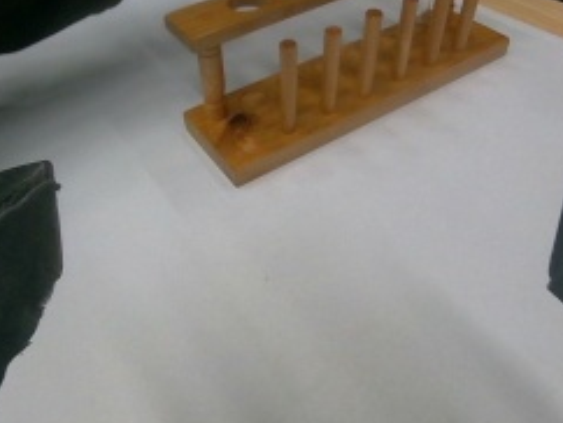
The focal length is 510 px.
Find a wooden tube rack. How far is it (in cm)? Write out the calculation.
Location: (259, 124)
Endpoints: (204, 98), (476, 8)
Apparent size = √((476 − 204)² + (98 − 8)²) = 287 px
Real size ≈ 19.4 cm
Depth = focal length × real size / apparent size = 510 × 19.4 / 287 = 34.5 cm
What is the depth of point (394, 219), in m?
0.272
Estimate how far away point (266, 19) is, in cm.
27.9
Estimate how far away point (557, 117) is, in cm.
32.6
